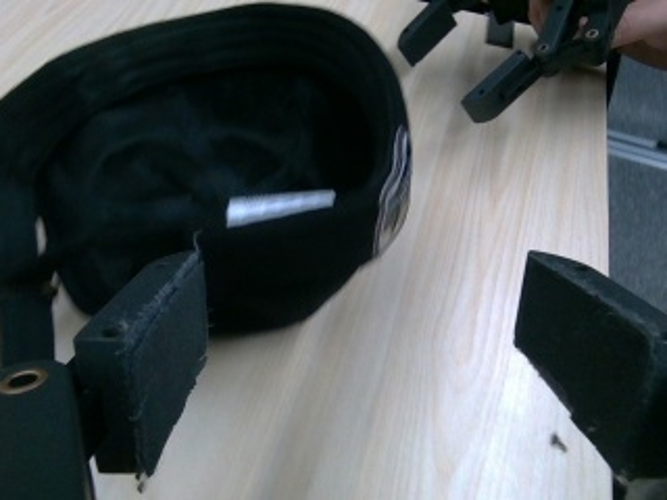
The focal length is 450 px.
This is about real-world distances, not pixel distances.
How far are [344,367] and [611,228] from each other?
116.4 centimetres

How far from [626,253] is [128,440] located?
1276 mm

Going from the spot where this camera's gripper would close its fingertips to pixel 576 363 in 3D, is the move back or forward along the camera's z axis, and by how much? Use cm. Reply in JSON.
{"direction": "back", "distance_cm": 3.2}

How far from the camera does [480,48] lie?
0.36m

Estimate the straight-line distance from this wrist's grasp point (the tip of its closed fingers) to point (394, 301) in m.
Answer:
0.12

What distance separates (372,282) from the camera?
239mm

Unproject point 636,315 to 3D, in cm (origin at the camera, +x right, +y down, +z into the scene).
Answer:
(4.7, 1.0, 7.1)

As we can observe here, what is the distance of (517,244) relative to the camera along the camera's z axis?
25.9cm

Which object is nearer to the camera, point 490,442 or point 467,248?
point 490,442

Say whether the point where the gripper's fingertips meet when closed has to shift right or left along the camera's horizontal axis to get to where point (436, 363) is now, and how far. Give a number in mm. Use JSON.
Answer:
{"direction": "right", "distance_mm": 43}

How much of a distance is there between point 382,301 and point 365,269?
0.064ft

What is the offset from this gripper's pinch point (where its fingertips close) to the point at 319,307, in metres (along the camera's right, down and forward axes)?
(-0.014, 0.021, 0.111)

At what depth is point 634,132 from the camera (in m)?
1.35

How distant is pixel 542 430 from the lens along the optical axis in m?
0.20

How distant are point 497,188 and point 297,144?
12.6cm

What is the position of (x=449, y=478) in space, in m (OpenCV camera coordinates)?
(0.049, 0.097, 0.192)

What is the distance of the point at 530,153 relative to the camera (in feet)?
0.98

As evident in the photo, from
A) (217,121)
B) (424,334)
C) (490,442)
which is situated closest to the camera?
(490,442)

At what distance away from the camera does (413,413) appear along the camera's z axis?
205 mm

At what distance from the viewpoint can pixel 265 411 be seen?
0.660 feet

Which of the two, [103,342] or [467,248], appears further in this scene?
[467,248]

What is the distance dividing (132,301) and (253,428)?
0.14 m

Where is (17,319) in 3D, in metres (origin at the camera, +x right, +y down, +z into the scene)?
(-0.147, 0.033, 0.206)

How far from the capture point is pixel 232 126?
0.25m

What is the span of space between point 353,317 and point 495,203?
0.12 m

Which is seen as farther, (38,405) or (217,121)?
(217,121)

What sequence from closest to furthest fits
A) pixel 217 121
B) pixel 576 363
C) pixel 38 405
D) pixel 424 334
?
pixel 38 405 < pixel 576 363 < pixel 424 334 < pixel 217 121
